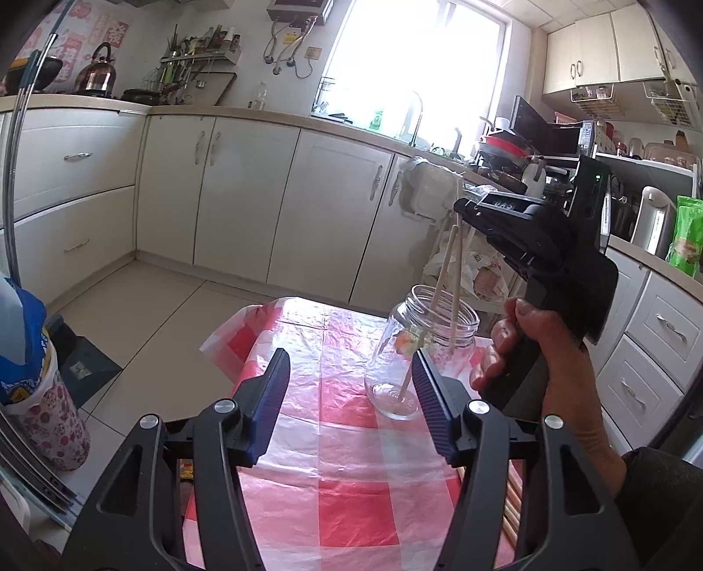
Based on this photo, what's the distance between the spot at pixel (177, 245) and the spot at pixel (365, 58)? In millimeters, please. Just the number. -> 1531
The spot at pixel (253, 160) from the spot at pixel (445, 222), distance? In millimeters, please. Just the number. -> 784
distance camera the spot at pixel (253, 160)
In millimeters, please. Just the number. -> 938
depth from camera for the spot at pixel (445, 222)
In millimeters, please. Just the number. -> 964
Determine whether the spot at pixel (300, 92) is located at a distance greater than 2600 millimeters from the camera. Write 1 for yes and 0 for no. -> 0
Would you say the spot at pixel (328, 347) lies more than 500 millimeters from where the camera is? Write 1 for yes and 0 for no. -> 0
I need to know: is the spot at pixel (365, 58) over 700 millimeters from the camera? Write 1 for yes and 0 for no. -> 1
